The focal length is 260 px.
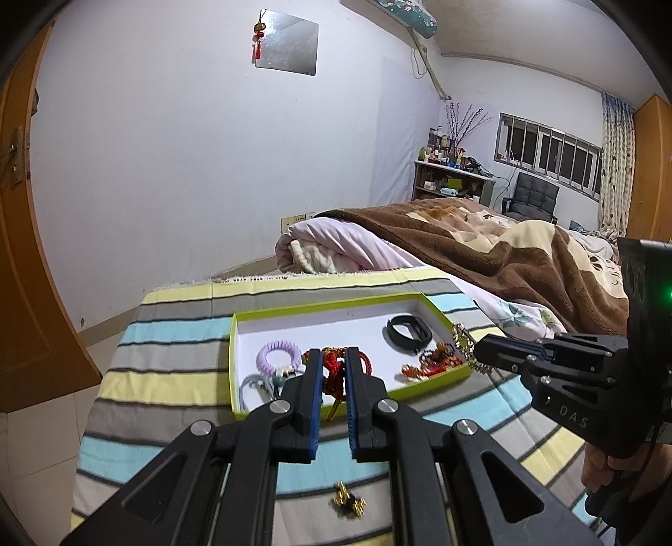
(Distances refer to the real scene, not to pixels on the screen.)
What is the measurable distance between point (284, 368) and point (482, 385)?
0.240m

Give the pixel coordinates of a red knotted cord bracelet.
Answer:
(332,363)

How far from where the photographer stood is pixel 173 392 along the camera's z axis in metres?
0.230

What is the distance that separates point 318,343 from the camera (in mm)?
321

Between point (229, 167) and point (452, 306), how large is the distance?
1.152m

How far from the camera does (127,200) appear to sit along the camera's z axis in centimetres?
79.6

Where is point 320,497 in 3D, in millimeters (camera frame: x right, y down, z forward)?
(-9, 172, 162)

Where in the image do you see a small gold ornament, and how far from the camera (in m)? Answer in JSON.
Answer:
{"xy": [347, 502], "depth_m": 0.153}

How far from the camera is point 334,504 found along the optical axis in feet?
0.514

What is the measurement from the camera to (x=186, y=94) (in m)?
0.749

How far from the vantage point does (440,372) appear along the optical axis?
0.885ft

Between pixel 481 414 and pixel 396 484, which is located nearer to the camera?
pixel 396 484

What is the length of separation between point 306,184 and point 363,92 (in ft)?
2.664

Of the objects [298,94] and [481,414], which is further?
[298,94]

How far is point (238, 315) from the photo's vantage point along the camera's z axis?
31.5 cm

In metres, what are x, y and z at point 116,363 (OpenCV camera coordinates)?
(-0.285, 0.098, 0.243)

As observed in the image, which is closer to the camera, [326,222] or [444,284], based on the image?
[444,284]

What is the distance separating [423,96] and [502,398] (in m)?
2.588

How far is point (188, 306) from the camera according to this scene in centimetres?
36.5
